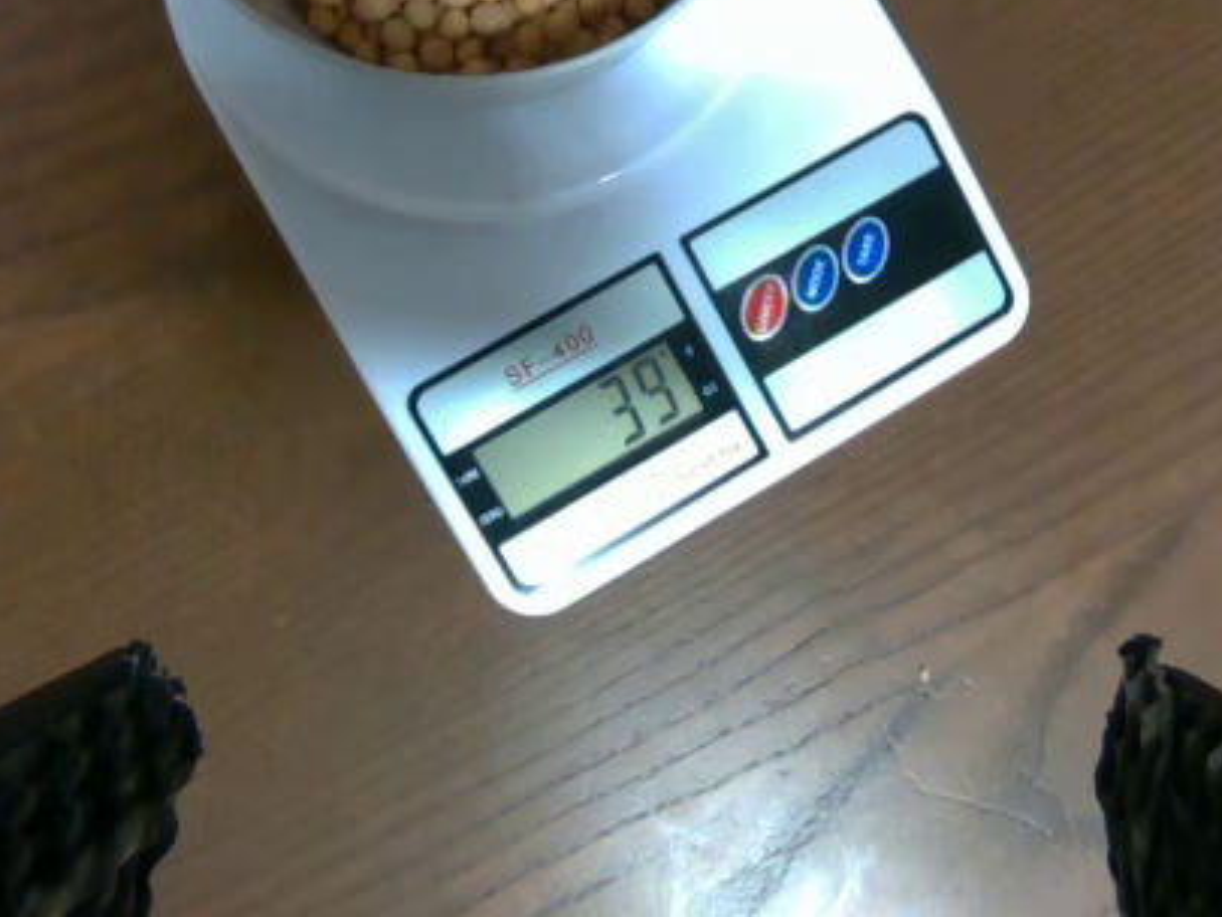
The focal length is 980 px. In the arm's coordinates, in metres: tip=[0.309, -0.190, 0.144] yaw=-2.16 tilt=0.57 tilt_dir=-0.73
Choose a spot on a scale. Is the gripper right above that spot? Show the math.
Scale: at (656, 257)
Spot straight below the gripper: (594, 582)
Error right in the picture ~ 0.013 m
Error up in the picture ~ 0.076 m
Picture right, in the arm's axes = (cos(yaw), sin(yaw)) = (cos(-2.16), sin(-2.16)) = (-0.556, -0.831)
Picture up, in the arm's axes = (-sin(yaw), cos(yaw)) = (0.831, -0.556)
Move = error right * picture right + error up * picture up = 0.013 * (-0.556, -0.831) + 0.076 * (0.831, -0.556) = (0.056, -0.053) m
Target = tip + move = (0.309, -0.190) + (0.056, -0.053) = (0.365, -0.243) m
Distance to move = sqrt(0.056**2 + (-0.053)**2) = 0.077 m
Lined up (within 0.02 m)? 0.077 >= 0.02, so no
